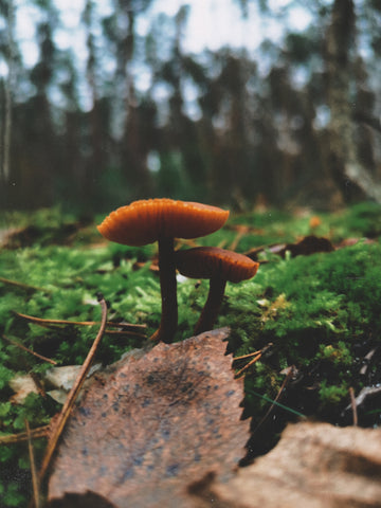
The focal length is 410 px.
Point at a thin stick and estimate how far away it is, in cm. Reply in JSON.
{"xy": [73, 396], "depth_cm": 10.2}
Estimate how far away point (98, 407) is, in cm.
9.9
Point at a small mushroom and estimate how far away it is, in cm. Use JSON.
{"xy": [164, 233], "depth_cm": 13.1}
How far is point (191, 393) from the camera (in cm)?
10.3
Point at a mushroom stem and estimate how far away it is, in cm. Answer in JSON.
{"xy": [167, 292], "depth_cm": 13.0}
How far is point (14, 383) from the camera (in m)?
0.117
